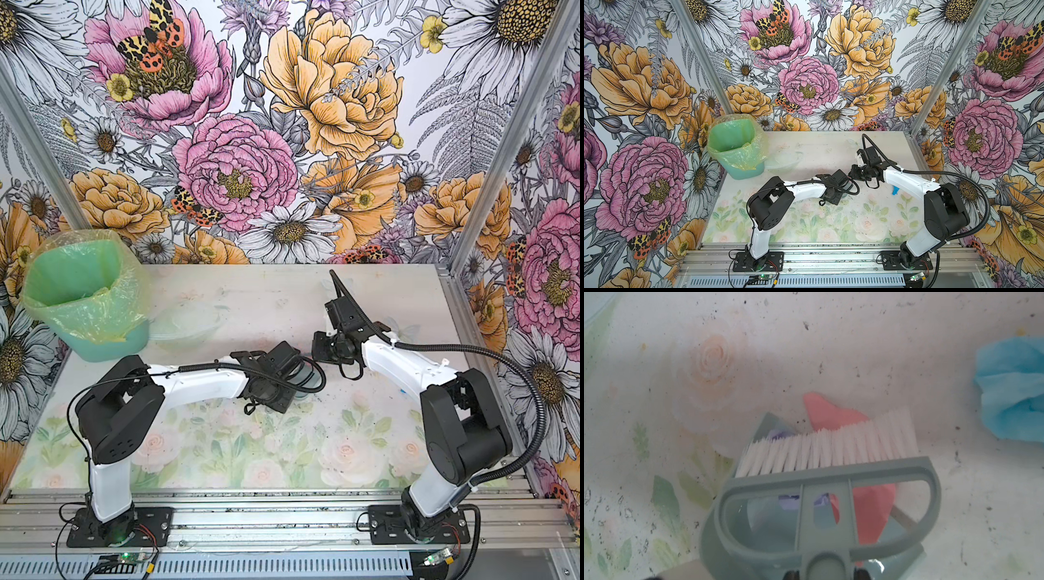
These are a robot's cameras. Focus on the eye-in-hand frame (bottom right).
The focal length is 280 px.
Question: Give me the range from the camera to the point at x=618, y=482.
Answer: Close to 0.290 meters.

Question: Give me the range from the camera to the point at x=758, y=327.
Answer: Close to 0.211 meters.

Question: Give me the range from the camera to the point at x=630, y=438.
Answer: Close to 0.280 meters.

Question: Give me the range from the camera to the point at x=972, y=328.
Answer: Close to 0.148 meters.

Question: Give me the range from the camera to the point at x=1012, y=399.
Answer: Close to 0.131 meters.

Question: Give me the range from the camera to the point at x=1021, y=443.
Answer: Close to 0.141 meters.

